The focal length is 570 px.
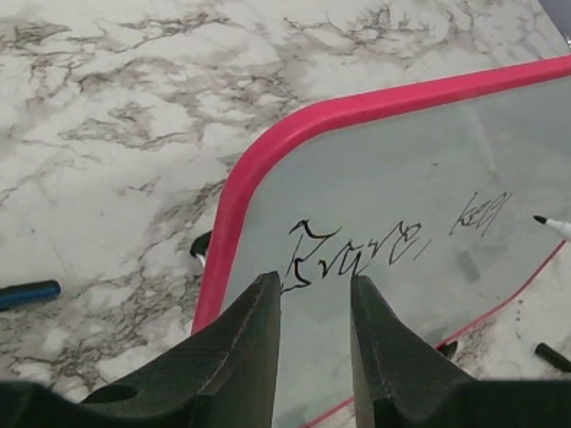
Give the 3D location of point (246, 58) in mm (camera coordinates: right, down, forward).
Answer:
(-35, -142, 522)

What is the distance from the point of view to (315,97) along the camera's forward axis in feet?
1.759

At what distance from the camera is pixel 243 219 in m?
0.149

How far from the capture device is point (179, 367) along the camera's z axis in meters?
0.089

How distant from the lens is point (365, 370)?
89 mm

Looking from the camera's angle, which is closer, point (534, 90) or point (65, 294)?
point (534, 90)

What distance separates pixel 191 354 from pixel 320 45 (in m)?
0.517

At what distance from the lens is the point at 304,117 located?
0.137 meters

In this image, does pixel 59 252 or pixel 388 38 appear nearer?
pixel 59 252

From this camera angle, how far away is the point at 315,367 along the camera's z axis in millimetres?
281

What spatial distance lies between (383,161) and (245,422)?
3.85 inches

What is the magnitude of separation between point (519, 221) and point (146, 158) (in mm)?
272

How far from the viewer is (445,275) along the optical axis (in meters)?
0.299

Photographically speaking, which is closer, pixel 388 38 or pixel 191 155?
pixel 191 155

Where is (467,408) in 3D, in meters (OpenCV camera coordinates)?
(0.012, 0.013, 0.035)

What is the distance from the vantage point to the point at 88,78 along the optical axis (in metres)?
0.449

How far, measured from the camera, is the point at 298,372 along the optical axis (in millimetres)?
271

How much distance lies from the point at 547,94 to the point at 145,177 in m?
0.301

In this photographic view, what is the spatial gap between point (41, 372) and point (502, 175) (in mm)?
284

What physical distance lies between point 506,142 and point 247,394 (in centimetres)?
16.1

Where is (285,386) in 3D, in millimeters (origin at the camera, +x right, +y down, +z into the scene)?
(0, 83, 274)

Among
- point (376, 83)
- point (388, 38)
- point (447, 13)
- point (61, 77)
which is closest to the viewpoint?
point (61, 77)

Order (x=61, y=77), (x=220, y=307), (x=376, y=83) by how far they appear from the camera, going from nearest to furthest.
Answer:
(x=220, y=307), (x=61, y=77), (x=376, y=83)
